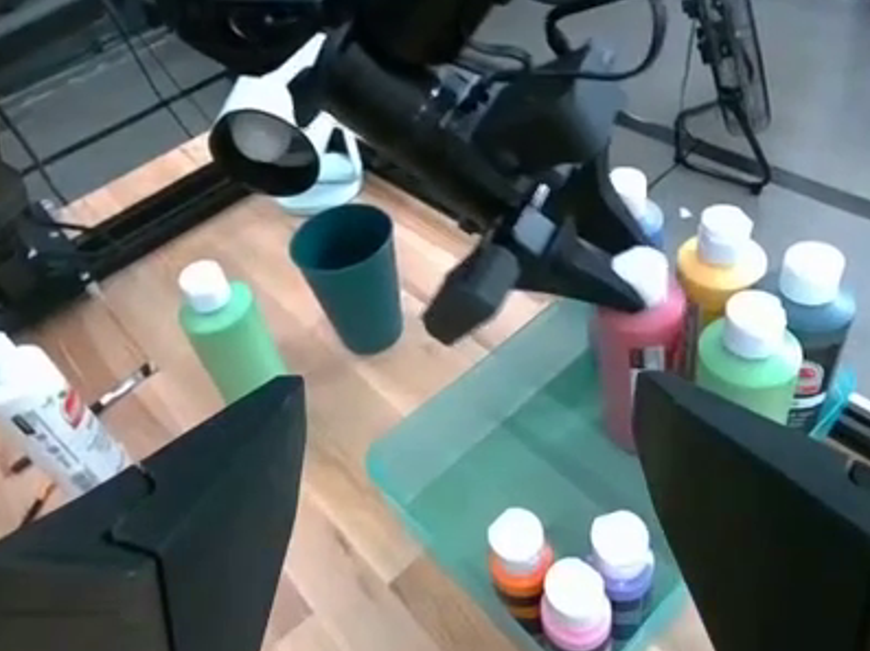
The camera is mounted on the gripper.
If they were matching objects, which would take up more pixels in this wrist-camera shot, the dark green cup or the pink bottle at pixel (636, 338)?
The pink bottle.
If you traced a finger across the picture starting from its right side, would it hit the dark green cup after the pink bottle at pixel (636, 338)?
Yes.
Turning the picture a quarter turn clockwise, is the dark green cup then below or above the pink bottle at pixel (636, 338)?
Above.
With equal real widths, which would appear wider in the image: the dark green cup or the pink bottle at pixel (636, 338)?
The pink bottle.
